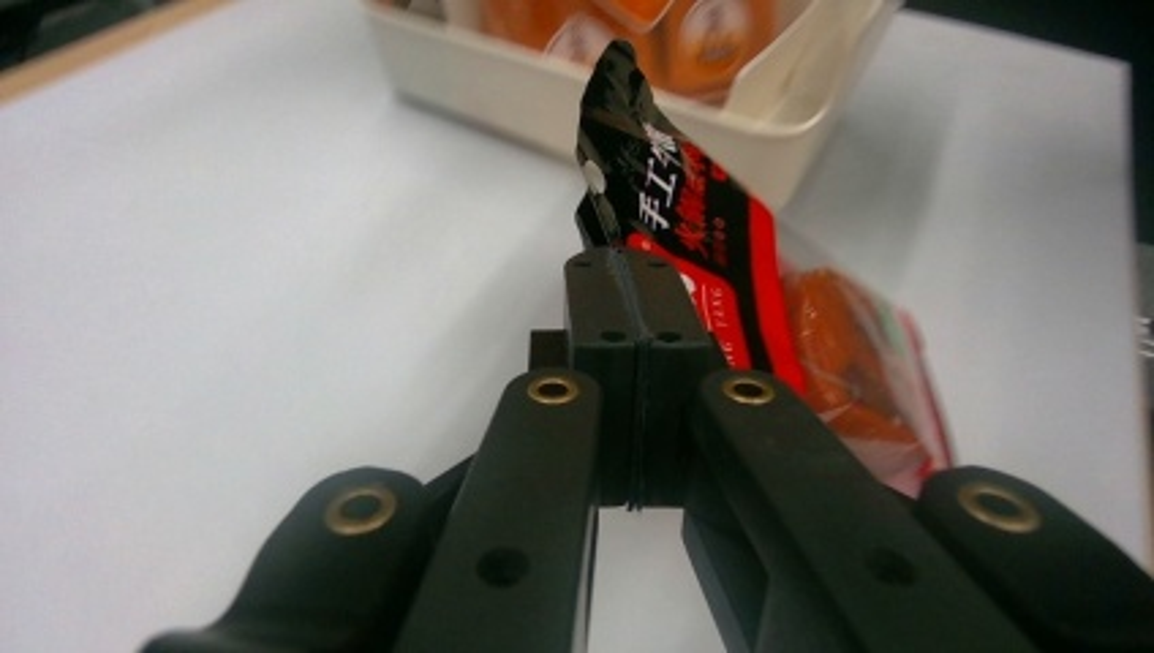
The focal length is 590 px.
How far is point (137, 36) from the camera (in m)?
0.37
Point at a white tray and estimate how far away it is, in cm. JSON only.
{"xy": [466, 74], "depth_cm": 26.4}
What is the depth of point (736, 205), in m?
0.16
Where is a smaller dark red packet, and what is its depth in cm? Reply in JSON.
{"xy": [668, 208], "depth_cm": 14.7}
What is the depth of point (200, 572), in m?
0.16
